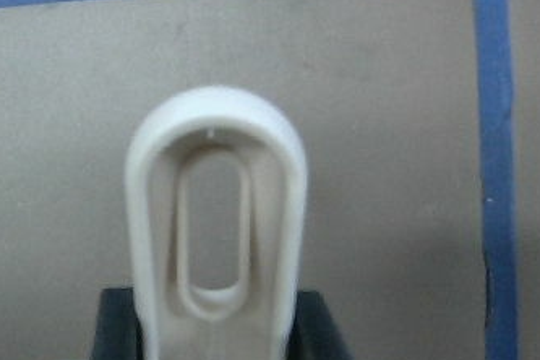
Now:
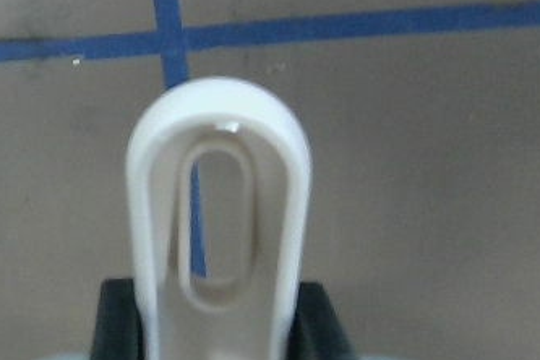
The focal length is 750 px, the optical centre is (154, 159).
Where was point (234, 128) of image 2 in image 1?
moved
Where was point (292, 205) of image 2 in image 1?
moved
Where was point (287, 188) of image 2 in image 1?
moved
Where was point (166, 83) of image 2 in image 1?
[476, 9]
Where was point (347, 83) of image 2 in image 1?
out of view
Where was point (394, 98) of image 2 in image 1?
out of view
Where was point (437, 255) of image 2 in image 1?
out of view
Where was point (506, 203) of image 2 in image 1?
out of view
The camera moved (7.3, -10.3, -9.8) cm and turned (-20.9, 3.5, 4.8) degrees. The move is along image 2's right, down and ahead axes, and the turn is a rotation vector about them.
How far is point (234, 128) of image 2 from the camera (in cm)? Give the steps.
In image 1: it moved, so can't triangulate
Estimated depth ~ 13.0 cm
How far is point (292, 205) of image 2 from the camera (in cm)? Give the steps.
In image 1: it moved, so can't triangulate
Estimated depth ~ 12.9 cm
